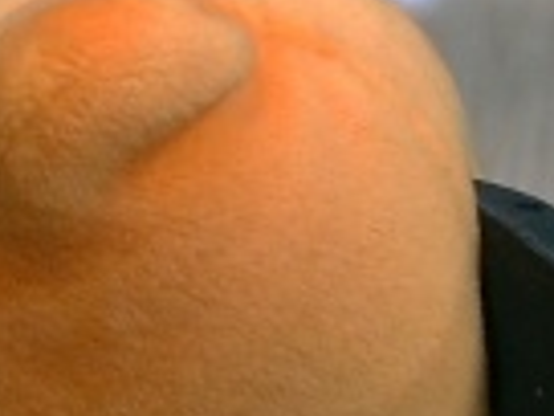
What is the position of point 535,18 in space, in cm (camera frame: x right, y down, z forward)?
(8.3, -6.3, 31.3)

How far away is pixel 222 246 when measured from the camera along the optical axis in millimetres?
72

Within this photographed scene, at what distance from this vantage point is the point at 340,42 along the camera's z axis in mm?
87

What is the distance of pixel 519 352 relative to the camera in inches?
3.48

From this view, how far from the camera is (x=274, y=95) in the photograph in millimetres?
77

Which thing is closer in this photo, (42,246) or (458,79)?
(42,246)

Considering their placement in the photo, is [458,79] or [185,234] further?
[458,79]

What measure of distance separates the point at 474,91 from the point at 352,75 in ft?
0.67

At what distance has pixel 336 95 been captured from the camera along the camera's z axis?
0.08 metres

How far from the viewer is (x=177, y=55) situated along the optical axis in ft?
0.24

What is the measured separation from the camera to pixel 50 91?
2.71 inches

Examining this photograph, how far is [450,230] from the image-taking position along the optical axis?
0.292ft

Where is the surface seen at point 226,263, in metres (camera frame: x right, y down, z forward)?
(-0.004, 0.004, 0.072)

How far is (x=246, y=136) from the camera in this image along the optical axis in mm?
75

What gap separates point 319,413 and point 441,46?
0.23 m

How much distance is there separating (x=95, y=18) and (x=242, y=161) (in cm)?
1.7

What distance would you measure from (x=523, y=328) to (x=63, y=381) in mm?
43

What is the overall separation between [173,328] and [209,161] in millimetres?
14

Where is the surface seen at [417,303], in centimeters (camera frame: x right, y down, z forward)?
(1.2, 0.8, 8.1)

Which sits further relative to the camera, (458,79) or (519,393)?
(458,79)
